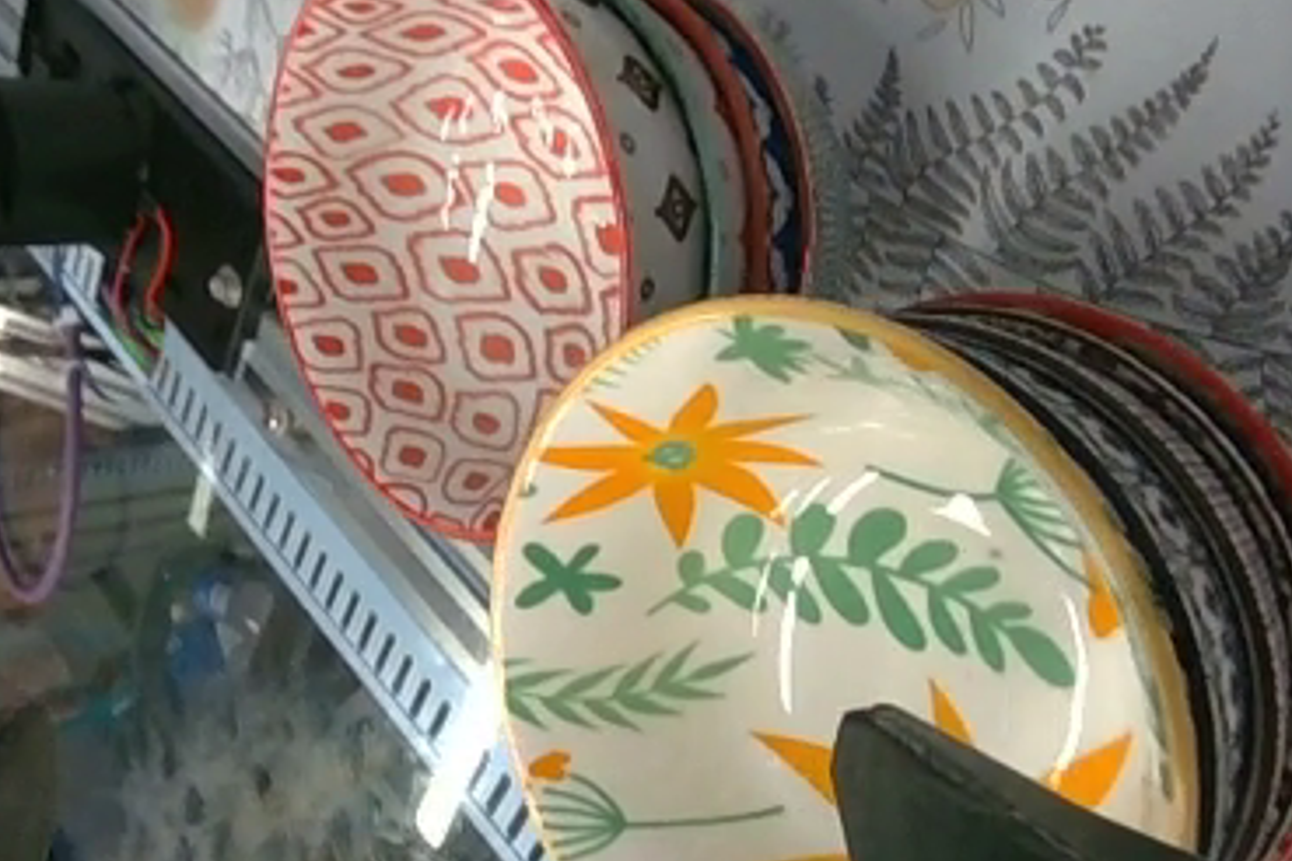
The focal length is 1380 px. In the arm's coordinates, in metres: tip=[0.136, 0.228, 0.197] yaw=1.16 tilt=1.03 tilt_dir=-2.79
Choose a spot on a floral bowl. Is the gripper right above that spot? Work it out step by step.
Floral bowl: pixel (782, 523)
Spot straight below the gripper: (975, 538)
Gap right in the picture ≈ -0.036 m
Gap up in the picture ≈ -0.003 m
Picture right, in the arm's axes = (cos(yaw), sin(yaw)) = (cos(1.16), sin(1.16)) = (0.399, 0.917)
Picture up, in the arm's axes = (-sin(yaw), cos(yaw)) = (-0.917, 0.399)
Move = gap right × picture right + gap up × picture up = -0.036 × (0.399, 0.917) + (-0.003) × (-0.917, 0.399) = (-0.012, -0.034) m
Target = tip + move = (0.136, 0.228) + (-0.012, -0.034) = (0.124, 0.194) m
Length of the move = √((-0.012)² + (-0.034)²) = 0.036 m
Lined up (within 0.02 m)? 0.036 ≥ 0.02, so no
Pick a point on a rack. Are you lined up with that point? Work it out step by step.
Rack: pixel (393, 593)
Spot straight below the gripper: (975, 538)
Gap right in the picture ≈ -0.247 m
Gap up in the picture ≈ -0.071 m
Picture right, in the arm's axes = (cos(yaw), sin(yaw)) = (cos(1.16), sin(1.16)) = (0.399, 0.917)
Picture up, in the arm's axes = (-sin(yaw), cos(yaw)) = (-0.917, 0.399)
Move = gap right × picture right + gap up × picture up = -0.247 × (0.399, 0.917) + (-0.071) × (-0.917, 0.399) = (-0.033, -0.255) m
Target = tip + move = (0.136, 0.228) + (-0.033, -0.255) = (0.103, -0.027) m
Length of the move = √((-0.033)² + (-0.255)²) = 0.257 m
Lined up (within 0.02 m)? 0.257 ≥ 0.02, so no
